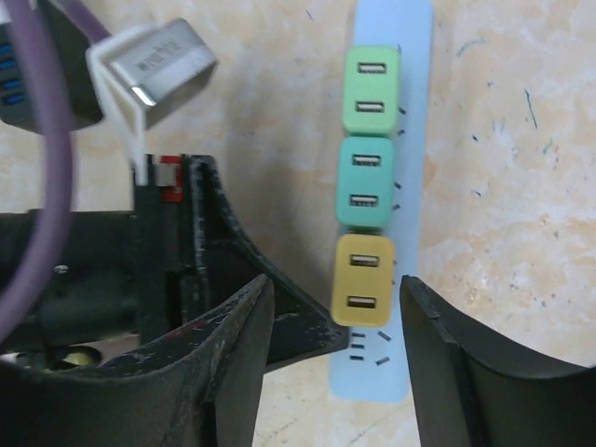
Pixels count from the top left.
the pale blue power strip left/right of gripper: right
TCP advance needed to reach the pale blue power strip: 15 cm
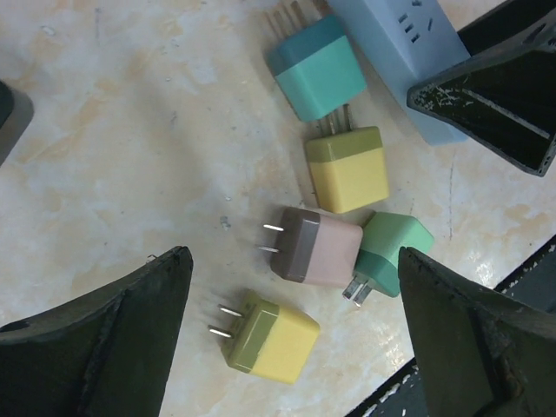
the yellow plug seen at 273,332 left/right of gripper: left
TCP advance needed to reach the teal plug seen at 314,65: 11 cm
